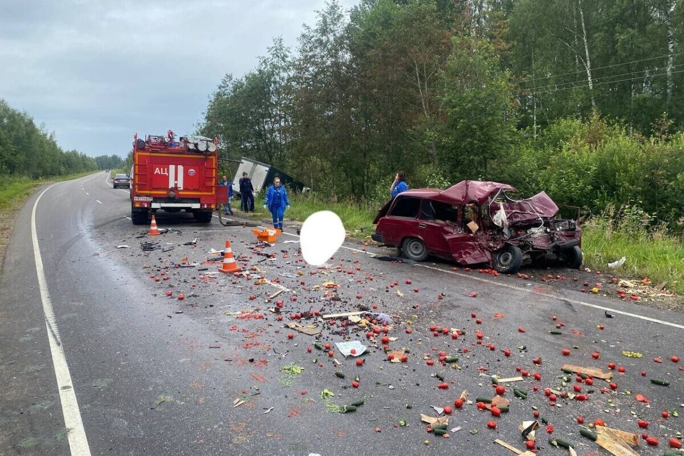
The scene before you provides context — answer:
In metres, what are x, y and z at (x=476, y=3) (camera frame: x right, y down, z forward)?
(7.19, -11.99, 23.23)

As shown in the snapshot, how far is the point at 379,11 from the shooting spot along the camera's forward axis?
22.3 metres

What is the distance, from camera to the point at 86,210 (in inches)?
885

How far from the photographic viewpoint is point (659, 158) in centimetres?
1309

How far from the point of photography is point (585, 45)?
3083 centimetres

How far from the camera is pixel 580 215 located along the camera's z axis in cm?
1429

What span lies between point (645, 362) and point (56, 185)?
55.6 m

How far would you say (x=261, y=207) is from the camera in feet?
75.4

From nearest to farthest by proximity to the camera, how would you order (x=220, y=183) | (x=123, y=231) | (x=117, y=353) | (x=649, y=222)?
(x=117, y=353) < (x=649, y=222) < (x=123, y=231) < (x=220, y=183)

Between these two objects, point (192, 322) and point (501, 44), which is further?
point (501, 44)

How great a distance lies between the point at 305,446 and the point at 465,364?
84.5 inches

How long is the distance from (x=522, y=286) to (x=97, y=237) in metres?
12.4

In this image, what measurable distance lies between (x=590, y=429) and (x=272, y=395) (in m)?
2.71

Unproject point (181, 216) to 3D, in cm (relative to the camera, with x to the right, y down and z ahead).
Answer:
(-731, -53, 1986)

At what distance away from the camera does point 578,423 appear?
3615 mm

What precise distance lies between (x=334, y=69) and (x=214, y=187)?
31.2 ft

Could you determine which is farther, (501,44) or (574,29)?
(574,29)

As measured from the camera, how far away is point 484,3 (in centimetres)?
2691

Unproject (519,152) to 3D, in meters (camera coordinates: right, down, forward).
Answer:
(6.53, -2.78, 16.03)

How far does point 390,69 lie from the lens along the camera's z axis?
63.9 feet

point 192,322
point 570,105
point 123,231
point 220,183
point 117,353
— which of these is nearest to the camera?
point 117,353

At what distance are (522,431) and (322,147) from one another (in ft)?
65.0

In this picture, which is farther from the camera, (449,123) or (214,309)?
(449,123)
